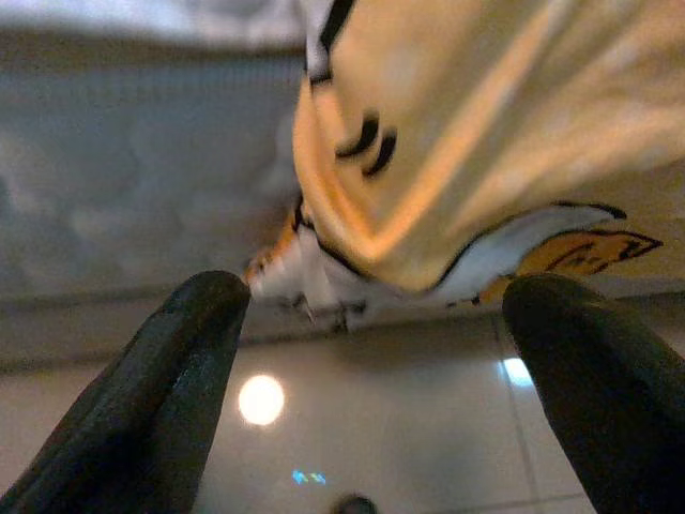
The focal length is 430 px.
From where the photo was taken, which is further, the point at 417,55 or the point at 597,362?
the point at 417,55

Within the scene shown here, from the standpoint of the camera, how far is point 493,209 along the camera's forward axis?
0.417ft

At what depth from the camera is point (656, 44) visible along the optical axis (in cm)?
10.5

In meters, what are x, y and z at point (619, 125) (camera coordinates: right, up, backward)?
(0.076, 0.036, -0.118)

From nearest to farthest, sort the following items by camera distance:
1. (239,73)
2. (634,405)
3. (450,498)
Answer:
(634,405)
(239,73)
(450,498)

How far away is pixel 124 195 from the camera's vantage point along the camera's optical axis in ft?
0.68

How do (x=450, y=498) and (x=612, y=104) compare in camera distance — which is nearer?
(x=612, y=104)

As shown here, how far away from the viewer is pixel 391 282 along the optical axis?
146 millimetres

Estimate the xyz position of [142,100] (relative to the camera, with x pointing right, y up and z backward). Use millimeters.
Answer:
(-72, 56, -154)

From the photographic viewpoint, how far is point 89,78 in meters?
0.14

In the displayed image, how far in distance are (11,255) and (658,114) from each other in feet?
1.02

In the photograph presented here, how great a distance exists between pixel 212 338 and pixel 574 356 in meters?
0.07

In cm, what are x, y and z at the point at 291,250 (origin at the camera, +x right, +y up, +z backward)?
(-2.4, 0.2, -20.2)

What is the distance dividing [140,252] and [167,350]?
8.73 inches

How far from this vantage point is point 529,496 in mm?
532

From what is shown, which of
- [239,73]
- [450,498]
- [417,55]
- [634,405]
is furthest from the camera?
[450,498]

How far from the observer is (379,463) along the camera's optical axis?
545 millimetres

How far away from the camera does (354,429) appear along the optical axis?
55.7 cm

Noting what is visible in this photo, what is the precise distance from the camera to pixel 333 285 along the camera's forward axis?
7.73 inches

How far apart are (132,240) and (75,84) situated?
119 mm

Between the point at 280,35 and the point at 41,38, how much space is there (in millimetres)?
70

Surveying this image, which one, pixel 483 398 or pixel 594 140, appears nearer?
pixel 594 140
